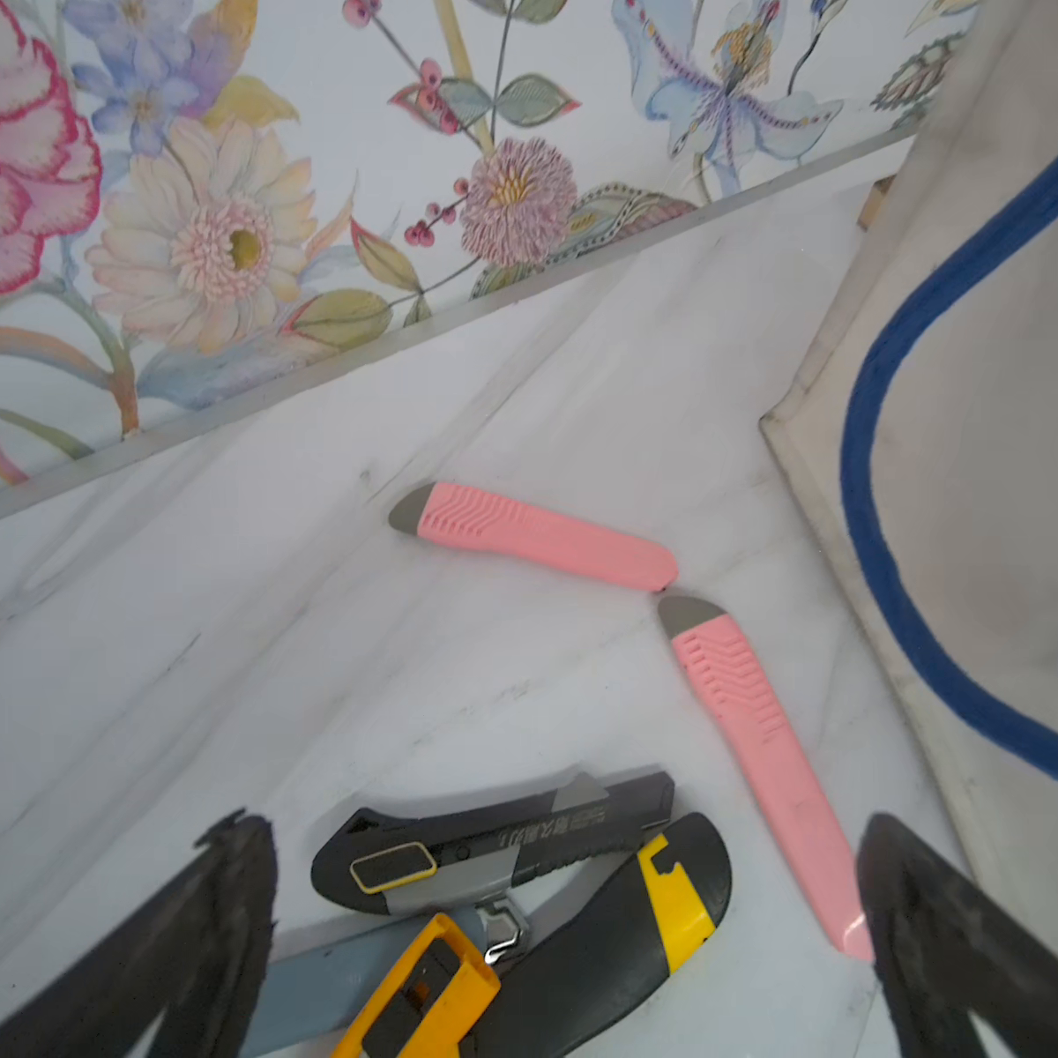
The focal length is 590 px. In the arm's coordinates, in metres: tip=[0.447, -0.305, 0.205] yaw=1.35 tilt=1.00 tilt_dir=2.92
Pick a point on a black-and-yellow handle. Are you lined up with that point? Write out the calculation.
Black-and-yellow handle: at (609, 957)
Where the gripper would land if it went straight down: (576, 873)
Gap right in the image ≈ 0.013 m
Gap up in the image ≈ -0.028 m
Image right, in the arm's axes = (cos(yaw), sin(yaw)) = (cos(1.35), sin(1.35)) = (0.219, 0.976)
Image up, in the arm's axes = (-sin(yaw), cos(yaw)) = (-0.976, 0.219)
Move = gap right × image right + gap up × image up = 0.013 × (0.219, 0.976) + (-0.028) × (-0.976, 0.219) = (0.030, 0.007) m
Goal = tip + move = (0.447, -0.305) + (0.030, 0.007) = (0.477, -0.298) m
Length of the move = √(0.030² + 0.007²) = 0.031 m
Lined up (within 0.02 m)? 0.031 ≥ 0.02, so no
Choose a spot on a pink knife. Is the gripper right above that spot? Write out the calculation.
Pink knife: at (457, 516)
Where the gripper would land if it went straight down: (576, 873)
Gap right in the image ≈ -0.062 m
Gap up in the image ≈ 0.158 m
Image right, in the arm's axes = (cos(yaw), sin(yaw)) = (cos(1.35), sin(1.35)) = (0.219, 0.976)
Image up, in the arm's axes = (-sin(yaw), cos(yaw)) = (-0.976, 0.219)
Move = gap right × image right + gap up × image up = -0.062 × (0.219, 0.976) + 0.158 × (-0.976, 0.219) = (-0.168, -0.026) m
Goal = tip + move = (0.447, -0.305) + (-0.168, -0.026) = (0.279, -0.331) m
Length of the move = √((-0.168)² + (-0.026)²) = 0.170 m
Lined up (within 0.02 m)? 0.170 ≥ 0.02, so no
